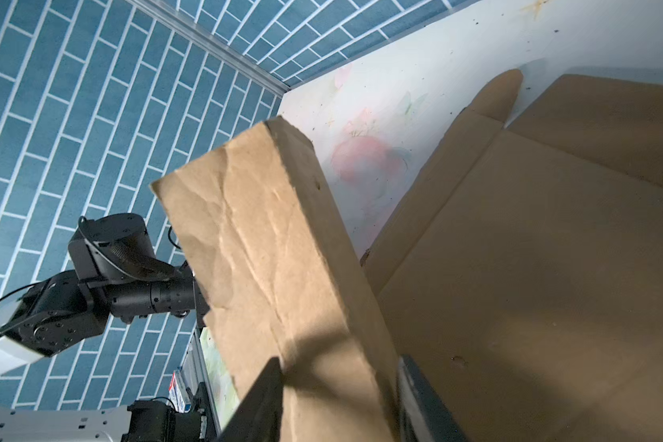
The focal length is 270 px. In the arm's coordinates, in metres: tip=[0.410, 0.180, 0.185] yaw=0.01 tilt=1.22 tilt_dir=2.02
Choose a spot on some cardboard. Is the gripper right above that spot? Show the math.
Cardboard: at (252, 213)
Spot straight below the gripper: (332, 369)
Offset right in the picture: about 0.008 m, after correcting for the viewing angle (in raw pixels, the point is left of the landing spot)
Offset up in the picture: about 0.040 m
Picture right, in the arm's axes = (cos(yaw), sin(yaw)) = (cos(0.01), sin(0.01)) = (1.000, 0.010)
Picture up, in the arm's axes = (-sin(yaw), cos(yaw)) = (-0.010, 1.000)
Move = offset right * picture right + offset up * picture up = 0.008 * (1.000, 0.010) + 0.040 * (-0.010, 1.000) = (0.008, 0.040) m
Target = tip + move = (0.410, 0.180) + (0.008, 0.040) = (0.418, 0.220) m
Length of the move = sqrt(0.008^2 + 0.040^2) = 0.041 m
Lined up (within 0.02 m)? 0.041 >= 0.02, so no
